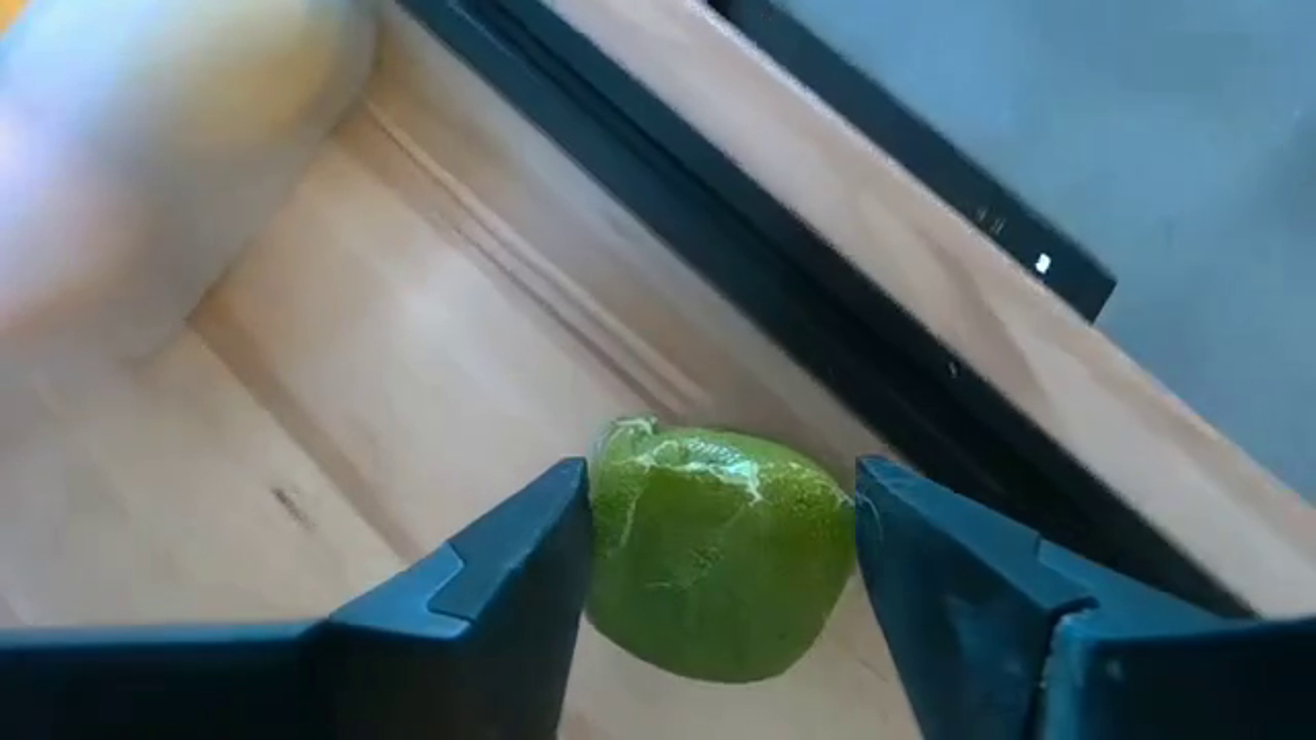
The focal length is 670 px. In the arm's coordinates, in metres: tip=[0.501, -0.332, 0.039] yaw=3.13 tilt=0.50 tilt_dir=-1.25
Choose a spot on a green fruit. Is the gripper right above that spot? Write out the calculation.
Green fruit: pixel (718, 545)
Going straight down, the gripper lands at: (735, 483)
Error right in the picture: about -0.002 m
Error up in the picture: about -0.008 m
Picture right, in the arm's axes = (cos(yaw), sin(yaw)) = (cos(3.13), sin(3.13)) = (-1.000, 0.012)
Picture up, in the arm's axes = (-sin(yaw), cos(yaw)) = (-0.012, -1.000)
Move = error right * picture right + error up * picture up = -0.002 * (-1.000, 0.012) + (-0.008) * (-0.012, -1.000) = (0.002, 0.008) m
Goal = tip + move = (0.501, -0.332) + (0.002, 0.008) = (0.503, -0.324) m
Length of the move = sqrt(0.002^2 + 0.008^2) = 0.008 m
Lined up (within 0.02 m)? 0.008 < 0.02, so yes
